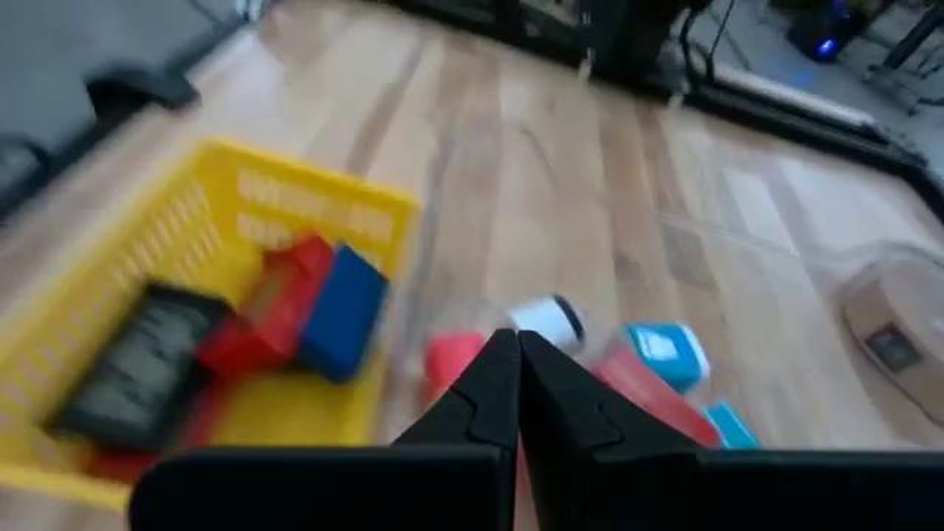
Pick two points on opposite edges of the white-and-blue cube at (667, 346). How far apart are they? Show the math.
True size ≈ 3.6 cm
Edge pixels: (652, 323), (693, 385)
Size in the image = √((693 - 652)² + (385 - 323)²) = 74 px
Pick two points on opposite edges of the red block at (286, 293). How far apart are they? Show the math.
True size ≈ 6.8 cm
Edge pixels: (229, 377), (323, 240)
Size in the image = √((323 - 229)² + (377 - 240)²) = 166 px
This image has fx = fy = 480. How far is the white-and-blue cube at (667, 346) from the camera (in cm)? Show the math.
Distance from the camera = focal length × true size / size in the image = 480 × 3.6 / 74 = 23.4 cm
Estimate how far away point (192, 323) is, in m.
0.191
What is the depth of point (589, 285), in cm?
30.9
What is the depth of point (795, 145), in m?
0.571
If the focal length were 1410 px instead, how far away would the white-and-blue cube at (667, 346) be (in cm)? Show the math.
Distance from the camera = focal length × true size / size in the image = 1410 × 3.6 / 74 = 68.6 cm
